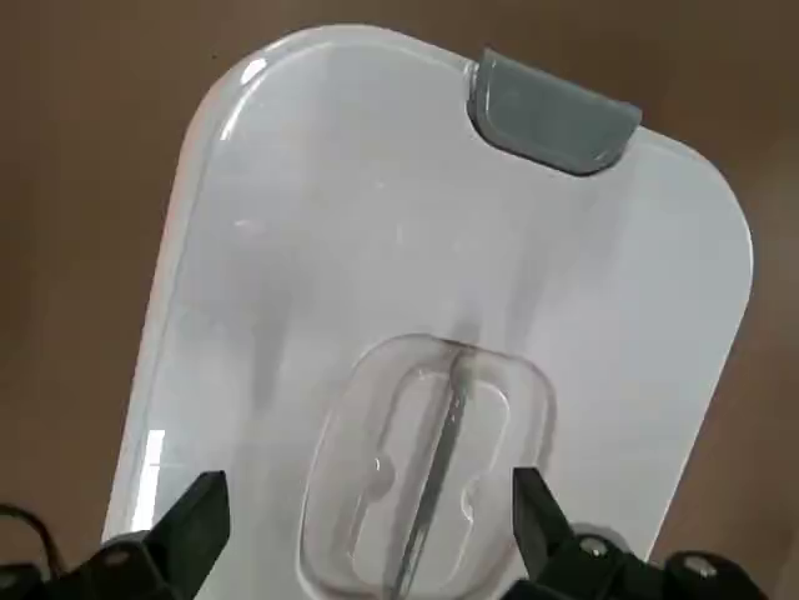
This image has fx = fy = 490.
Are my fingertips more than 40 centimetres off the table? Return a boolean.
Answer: false
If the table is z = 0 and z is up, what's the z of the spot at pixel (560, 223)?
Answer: approx. 15.7 centimetres
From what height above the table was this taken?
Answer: approx. 33.7 centimetres
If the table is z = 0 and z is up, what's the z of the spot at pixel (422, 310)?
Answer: approx. 15.8 centimetres
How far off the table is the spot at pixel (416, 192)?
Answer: approx. 15.9 centimetres
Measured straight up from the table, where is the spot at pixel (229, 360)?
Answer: approx. 16.2 centimetres
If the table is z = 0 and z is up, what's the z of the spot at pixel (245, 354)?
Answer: approx. 16.1 centimetres
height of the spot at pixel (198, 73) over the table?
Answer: approx. 0.0 centimetres
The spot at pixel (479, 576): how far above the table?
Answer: approx. 15.6 centimetres
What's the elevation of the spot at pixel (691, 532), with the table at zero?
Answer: approx. 0.0 centimetres
